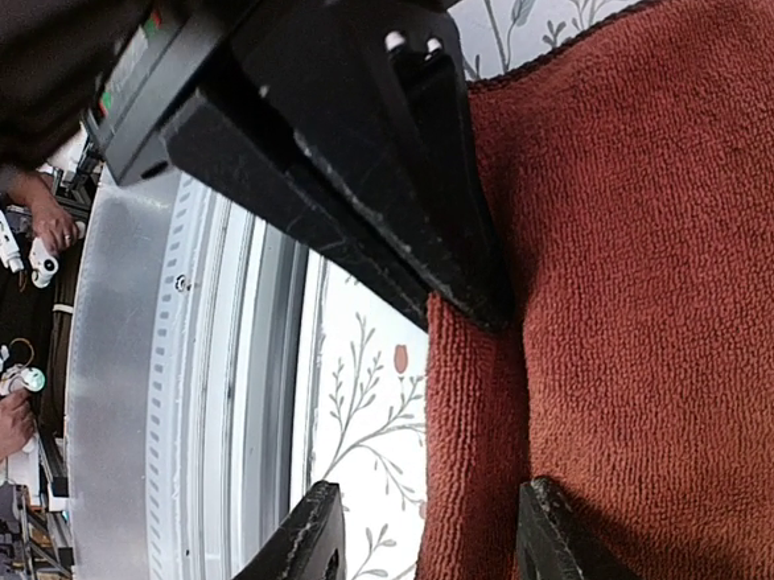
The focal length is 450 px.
> How far do the fingertips need to slide left or right to match up with the towel at (662, 159) (cm)?
5.0 cm to the right
> remaining fingertip advance to the towel at (662, 159) (cm)?
about 2.6 cm
